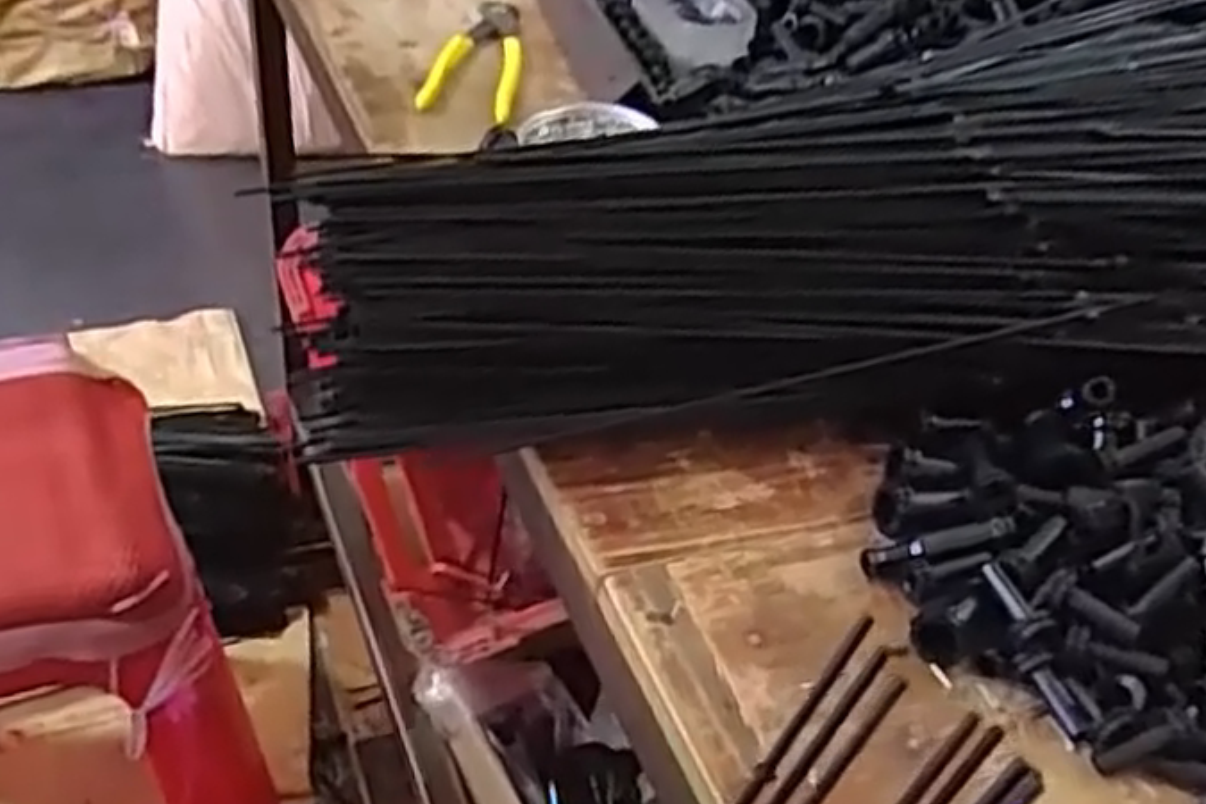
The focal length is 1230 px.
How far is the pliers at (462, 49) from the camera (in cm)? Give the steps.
Edges: (495, 2), (495, 129)
Physical size across the line of sight ≈ 8.9 cm
Apparent size = 129 - 2 = 127 px
Distance from the camera = focal length × physical size / apparent size = 1230 × 8.9 / 127 = 86.2 cm
